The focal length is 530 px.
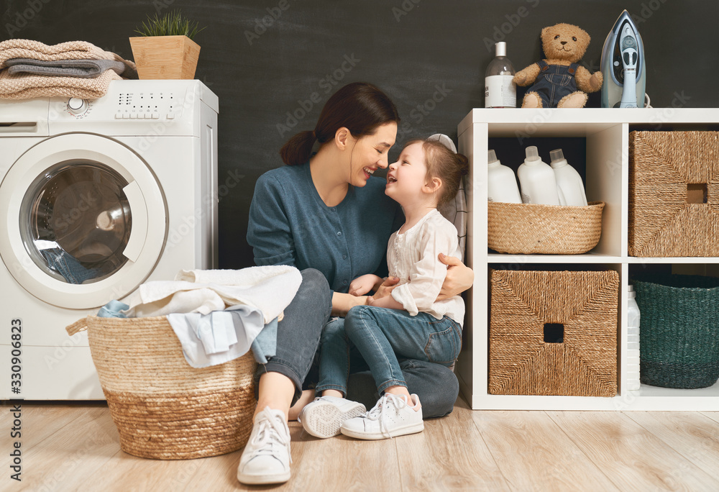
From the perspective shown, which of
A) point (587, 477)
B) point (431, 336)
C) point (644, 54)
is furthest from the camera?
point (644, 54)

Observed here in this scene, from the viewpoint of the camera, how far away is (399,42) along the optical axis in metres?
1.88

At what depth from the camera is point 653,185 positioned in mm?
1489

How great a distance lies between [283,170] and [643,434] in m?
1.17

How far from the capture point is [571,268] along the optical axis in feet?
5.73

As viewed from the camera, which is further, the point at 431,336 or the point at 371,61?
the point at 371,61

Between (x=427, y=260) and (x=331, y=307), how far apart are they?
11.2 inches

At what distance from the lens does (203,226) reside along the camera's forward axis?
63.4 inches

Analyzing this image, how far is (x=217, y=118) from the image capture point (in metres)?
1.85

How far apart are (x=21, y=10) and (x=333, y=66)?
111 cm

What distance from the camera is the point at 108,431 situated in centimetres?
134

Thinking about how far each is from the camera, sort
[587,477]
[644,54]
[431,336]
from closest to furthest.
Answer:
[587,477]
[431,336]
[644,54]

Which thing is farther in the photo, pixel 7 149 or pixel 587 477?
pixel 7 149

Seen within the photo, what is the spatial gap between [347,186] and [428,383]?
0.64 m

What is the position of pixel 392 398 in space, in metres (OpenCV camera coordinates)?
(0.08, 0.36, 1.27)

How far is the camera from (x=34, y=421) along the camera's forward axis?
4.62ft

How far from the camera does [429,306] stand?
1396 millimetres

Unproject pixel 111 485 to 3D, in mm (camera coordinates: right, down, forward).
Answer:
(-473, 456, 1020)

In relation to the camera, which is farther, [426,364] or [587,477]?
[426,364]

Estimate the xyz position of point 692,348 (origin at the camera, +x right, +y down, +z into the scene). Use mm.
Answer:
(939, 289, 1510)

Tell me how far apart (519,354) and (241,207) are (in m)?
1.05

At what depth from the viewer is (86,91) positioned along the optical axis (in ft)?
4.93

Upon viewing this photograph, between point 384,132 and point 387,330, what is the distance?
559mm
